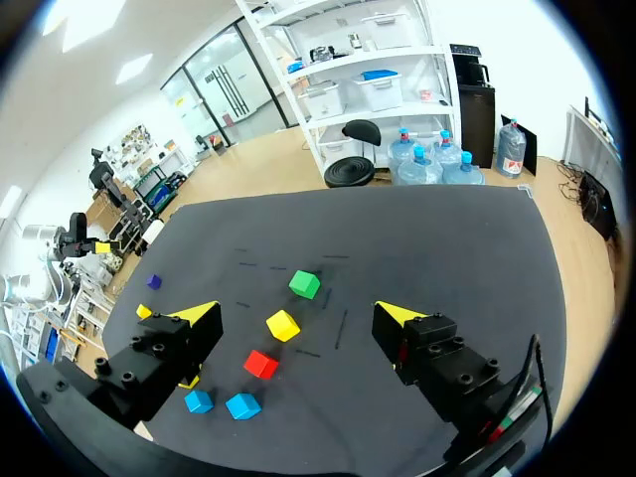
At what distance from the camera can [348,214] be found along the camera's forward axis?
15.72 inches

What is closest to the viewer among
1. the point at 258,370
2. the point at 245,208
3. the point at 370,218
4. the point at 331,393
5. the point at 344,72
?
the point at 331,393

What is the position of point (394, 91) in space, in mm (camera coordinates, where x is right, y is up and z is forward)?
(562, 865, 1007)

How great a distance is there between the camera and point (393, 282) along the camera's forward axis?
10.75 inches

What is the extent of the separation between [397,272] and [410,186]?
20.1 cm

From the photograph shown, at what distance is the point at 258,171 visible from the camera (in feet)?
8.33

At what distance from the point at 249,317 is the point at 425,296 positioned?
27.3 centimetres

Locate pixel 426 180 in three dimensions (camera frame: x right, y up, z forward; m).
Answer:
(0.623, 0.256, 0.911)

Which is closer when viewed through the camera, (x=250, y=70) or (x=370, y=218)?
(x=370, y=218)

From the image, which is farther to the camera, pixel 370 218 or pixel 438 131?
pixel 438 131

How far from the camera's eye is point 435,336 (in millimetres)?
60

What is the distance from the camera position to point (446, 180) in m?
0.87

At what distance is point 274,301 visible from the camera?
0.33m

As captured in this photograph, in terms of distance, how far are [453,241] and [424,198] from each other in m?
0.11

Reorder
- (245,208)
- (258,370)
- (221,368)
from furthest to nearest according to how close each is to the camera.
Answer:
(245,208)
(221,368)
(258,370)

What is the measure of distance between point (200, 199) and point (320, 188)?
1870 mm

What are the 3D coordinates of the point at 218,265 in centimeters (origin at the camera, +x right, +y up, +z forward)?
(-19.3, -7.9, 44.3)

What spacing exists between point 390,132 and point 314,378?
1.69m

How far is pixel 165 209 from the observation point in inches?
124.41

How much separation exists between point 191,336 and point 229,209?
0.56 m

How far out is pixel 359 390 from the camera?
0.630ft

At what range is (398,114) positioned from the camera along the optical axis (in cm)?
111.9

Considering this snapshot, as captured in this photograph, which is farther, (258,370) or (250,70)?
(250,70)
